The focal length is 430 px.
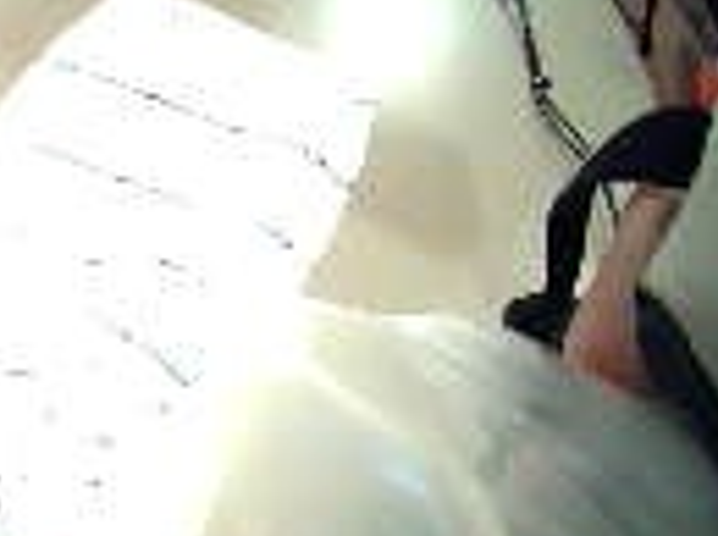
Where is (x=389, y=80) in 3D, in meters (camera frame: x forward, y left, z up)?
(0.288, -0.029, 0.114)

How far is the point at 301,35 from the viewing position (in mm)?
272

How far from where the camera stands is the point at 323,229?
26.6 cm

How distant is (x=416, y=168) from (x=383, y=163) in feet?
0.07

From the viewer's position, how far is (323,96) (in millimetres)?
272

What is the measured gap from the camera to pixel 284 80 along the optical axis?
26.5 cm

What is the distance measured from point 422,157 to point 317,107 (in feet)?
0.23

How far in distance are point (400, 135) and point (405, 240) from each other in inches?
2.46

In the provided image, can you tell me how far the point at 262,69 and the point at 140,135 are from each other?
8.4cm

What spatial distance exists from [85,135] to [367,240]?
0.18 meters

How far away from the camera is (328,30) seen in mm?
278

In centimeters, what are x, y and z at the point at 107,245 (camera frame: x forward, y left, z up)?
(22.1, 13.7, 1.7)

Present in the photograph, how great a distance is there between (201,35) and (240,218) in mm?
117

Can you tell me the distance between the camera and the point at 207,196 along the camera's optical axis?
24.3 centimetres

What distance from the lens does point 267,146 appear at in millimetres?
257

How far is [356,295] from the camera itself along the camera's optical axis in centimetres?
27.1

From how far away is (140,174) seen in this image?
9.07 inches

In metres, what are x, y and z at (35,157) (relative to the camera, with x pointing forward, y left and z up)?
(0.208, 0.178, 0.078)
